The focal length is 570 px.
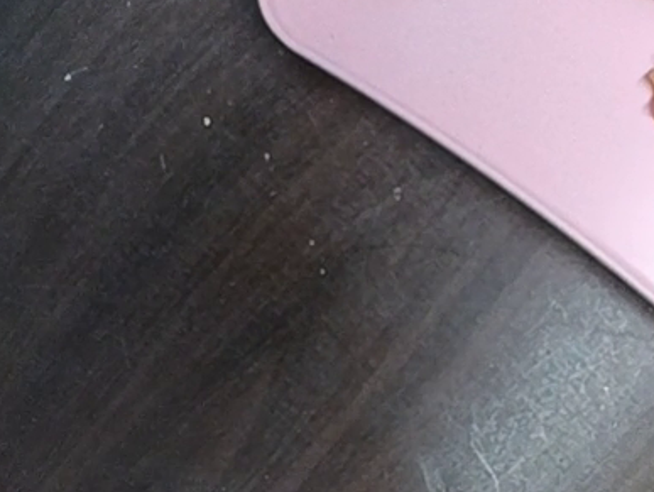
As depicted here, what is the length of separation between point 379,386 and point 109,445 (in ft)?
0.366

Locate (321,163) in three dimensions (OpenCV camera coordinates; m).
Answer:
(-0.002, -0.030, 0.208)

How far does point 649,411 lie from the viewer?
0.204 m

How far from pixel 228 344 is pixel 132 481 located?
2.82 inches

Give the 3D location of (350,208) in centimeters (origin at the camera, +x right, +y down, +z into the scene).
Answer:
(0.9, -1.4, 20.7)

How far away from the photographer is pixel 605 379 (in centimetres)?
20.5

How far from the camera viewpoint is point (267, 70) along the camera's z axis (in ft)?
0.685

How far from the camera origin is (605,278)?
206 mm

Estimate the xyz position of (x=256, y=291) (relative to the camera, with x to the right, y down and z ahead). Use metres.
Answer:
(-0.026, 0.017, 0.208)

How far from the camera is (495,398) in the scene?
0.206 metres

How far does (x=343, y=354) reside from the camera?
0.207 m

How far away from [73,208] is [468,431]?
0.582 ft

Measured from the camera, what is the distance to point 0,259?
21.0 centimetres

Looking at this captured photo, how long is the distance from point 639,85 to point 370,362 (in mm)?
157

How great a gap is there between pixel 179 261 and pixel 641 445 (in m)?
0.203

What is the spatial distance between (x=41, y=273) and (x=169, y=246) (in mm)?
56

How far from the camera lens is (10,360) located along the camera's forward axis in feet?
0.687

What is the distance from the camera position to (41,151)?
21.0 cm
